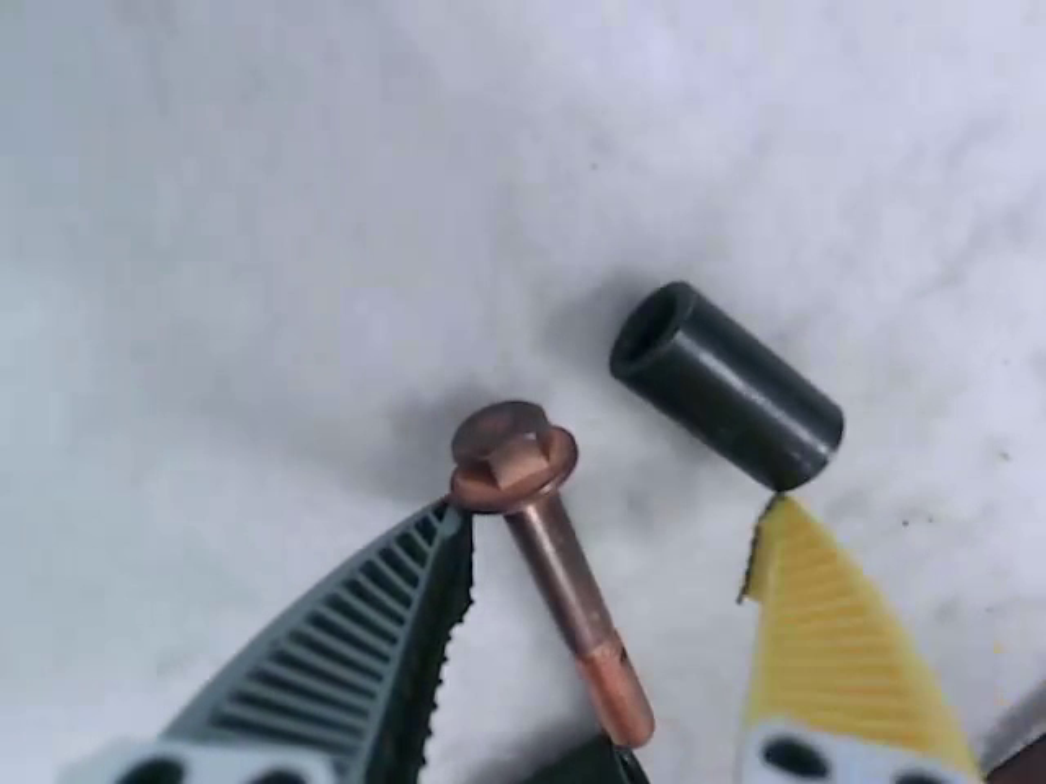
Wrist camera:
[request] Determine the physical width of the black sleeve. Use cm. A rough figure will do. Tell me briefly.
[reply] Somewhere near 2 centimeters.
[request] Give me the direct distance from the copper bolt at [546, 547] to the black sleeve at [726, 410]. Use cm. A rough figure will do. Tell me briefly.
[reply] Looks like 4 centimeters.
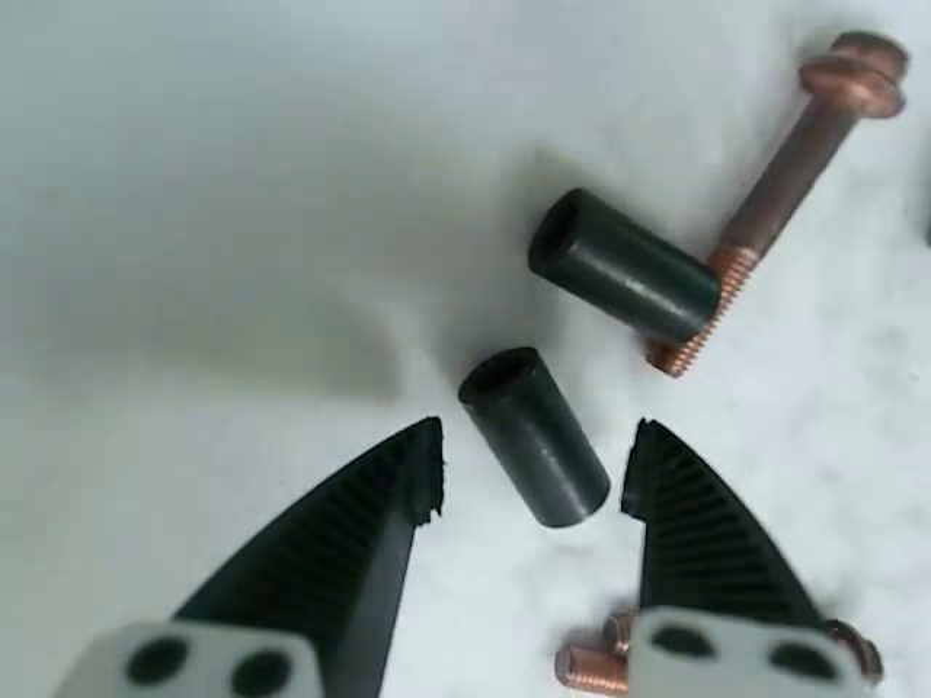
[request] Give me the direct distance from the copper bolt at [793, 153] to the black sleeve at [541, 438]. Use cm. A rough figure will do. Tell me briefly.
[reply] Looks like 9 centimeters.
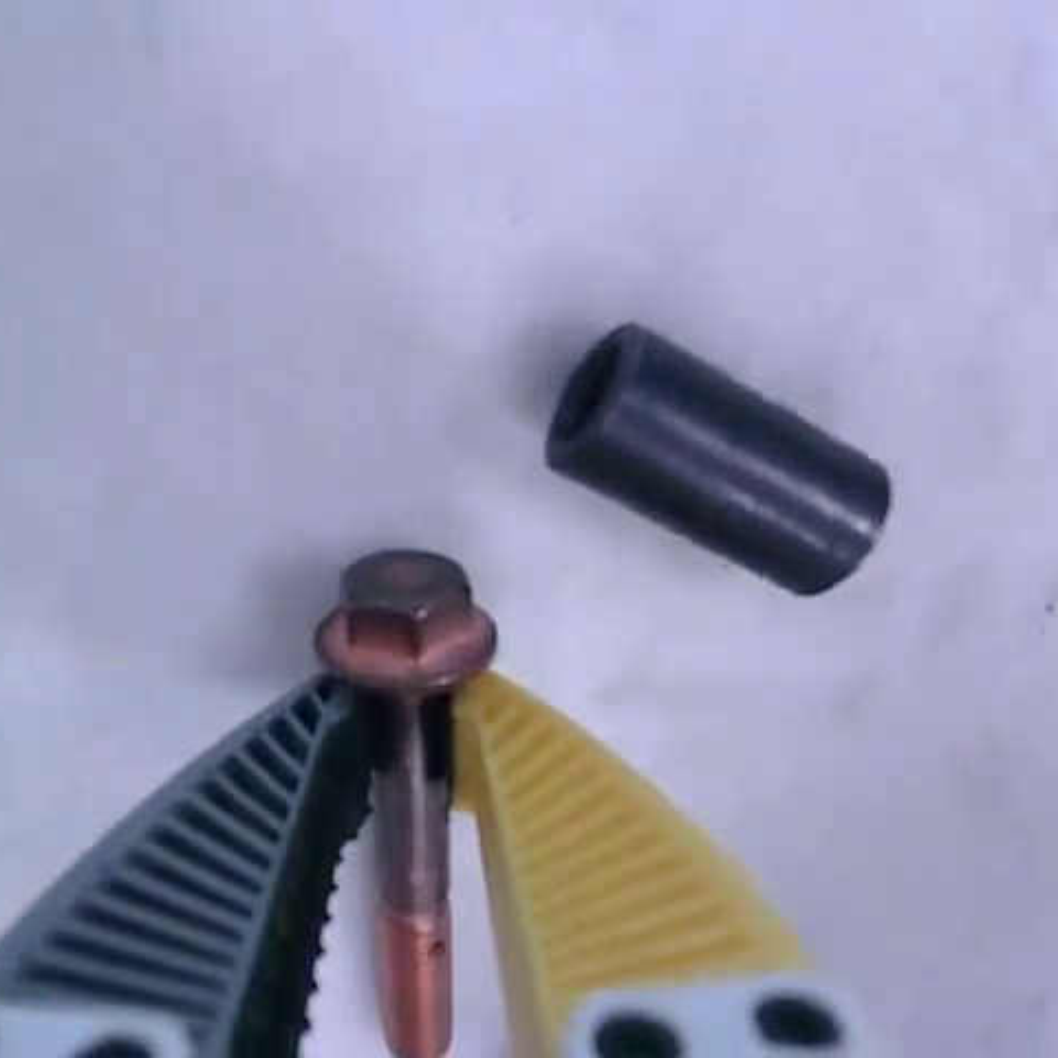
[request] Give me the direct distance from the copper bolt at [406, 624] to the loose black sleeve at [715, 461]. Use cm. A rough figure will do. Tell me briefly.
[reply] Looks like 4 centimeters.
